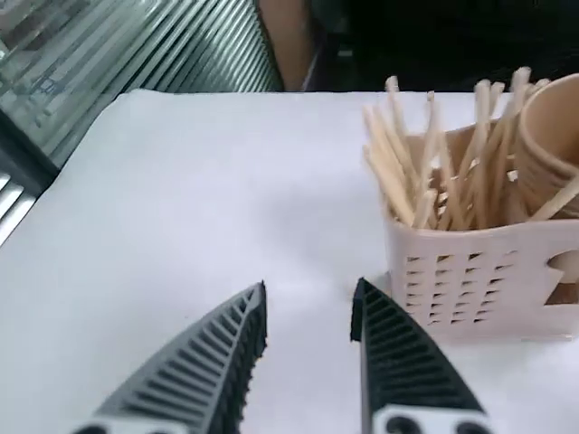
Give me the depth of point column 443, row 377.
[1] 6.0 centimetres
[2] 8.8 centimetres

2

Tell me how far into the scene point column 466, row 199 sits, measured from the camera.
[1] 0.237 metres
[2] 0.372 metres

1

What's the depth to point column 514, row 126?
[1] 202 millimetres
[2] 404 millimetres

1

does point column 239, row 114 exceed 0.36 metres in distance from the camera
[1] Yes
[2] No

1

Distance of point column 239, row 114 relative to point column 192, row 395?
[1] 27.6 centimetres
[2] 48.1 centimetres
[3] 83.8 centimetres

2

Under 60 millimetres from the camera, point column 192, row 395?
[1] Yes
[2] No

2

